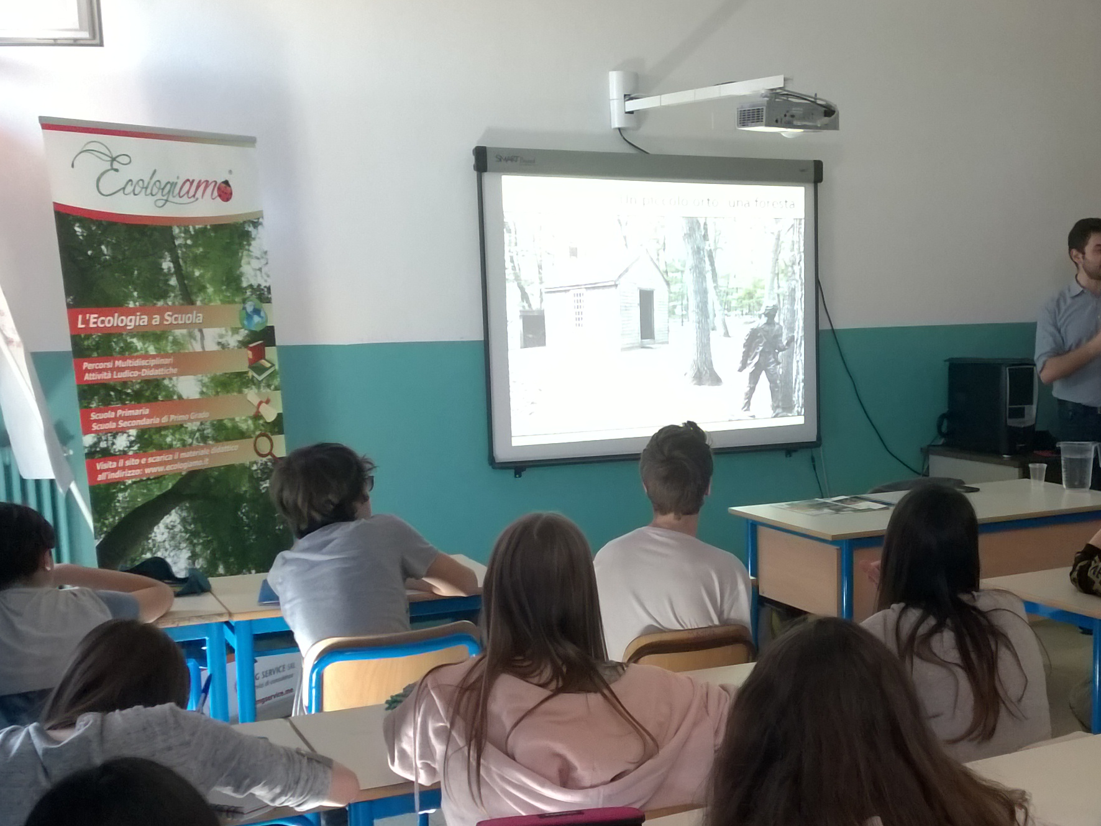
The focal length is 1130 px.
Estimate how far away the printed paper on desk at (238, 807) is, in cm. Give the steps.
Endpoints: (207, 799), (271, 808)
Real size ≈ 11.0 cm
Size in pixels = √((271 - 207)² + (808 - 799)²) = 65 px
Distance = focal length × real size / size in pixels = 1130 × 11.0 / 65 = 191.2 cm
